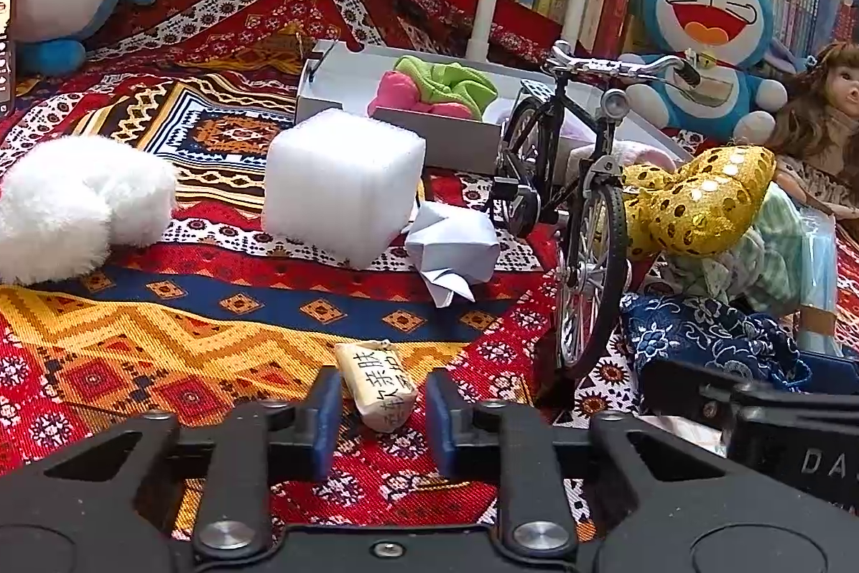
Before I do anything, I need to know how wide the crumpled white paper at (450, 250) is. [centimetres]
4.1
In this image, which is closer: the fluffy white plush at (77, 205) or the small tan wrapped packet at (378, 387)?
small tan wrapped packet
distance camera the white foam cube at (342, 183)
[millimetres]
223
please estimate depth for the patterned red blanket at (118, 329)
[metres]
0.178
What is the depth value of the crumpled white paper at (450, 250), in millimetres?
226
